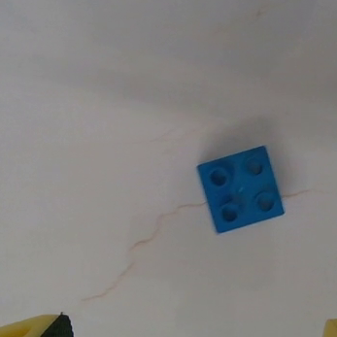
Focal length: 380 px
Given the gripper's current pointing direction, how far ahead of the fingertips is the small blue square plastic brick @ (x=241, y=187) in millimetres? Just the number. Answer: 79
how far left or right do the fingers have to go to be in line with the small blue square plastic brick @ (x=241, y=187)
(Unit: millimetres) Just the number. Count left as positive. Answer: -20
